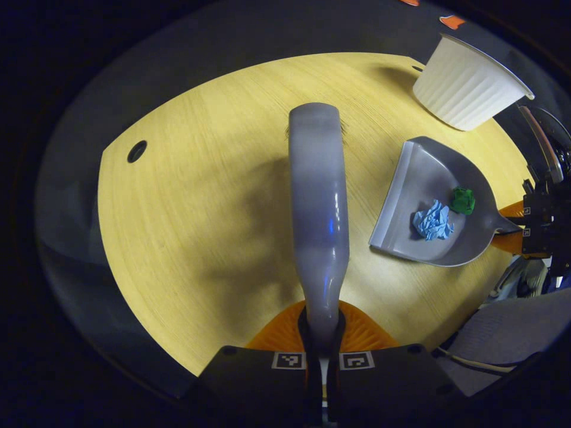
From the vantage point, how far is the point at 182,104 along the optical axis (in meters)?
0.258

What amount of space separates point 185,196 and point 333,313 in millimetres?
235

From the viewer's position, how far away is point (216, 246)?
0.221 metres

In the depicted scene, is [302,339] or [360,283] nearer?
[302,339]

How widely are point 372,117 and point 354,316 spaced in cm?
30.9

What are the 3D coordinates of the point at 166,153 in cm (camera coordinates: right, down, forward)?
(-19.8, -10.9, 24.9)

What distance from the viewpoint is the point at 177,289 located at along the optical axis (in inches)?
8.57

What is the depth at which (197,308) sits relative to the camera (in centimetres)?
21.2

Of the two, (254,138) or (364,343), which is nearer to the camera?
(364,343)

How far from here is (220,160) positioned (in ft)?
0.784

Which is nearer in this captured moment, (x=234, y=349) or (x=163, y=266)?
(x=234, y=349)

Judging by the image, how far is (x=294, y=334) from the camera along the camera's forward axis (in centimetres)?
8.9

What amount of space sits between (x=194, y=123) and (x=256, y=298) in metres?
0.303

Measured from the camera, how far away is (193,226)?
0.748 ft

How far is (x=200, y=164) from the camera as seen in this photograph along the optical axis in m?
0.241

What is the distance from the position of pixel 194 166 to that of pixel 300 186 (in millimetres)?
205

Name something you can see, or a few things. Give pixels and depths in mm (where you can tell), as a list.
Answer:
- grey broom (319,202)
- bin (467,87)
- wooden table (197,207): 231 mm
- grey chair seat (507,339)
- grey dustpan (417,179)

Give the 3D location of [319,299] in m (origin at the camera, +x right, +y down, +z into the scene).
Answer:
(0.018, 0.056, 0.098)
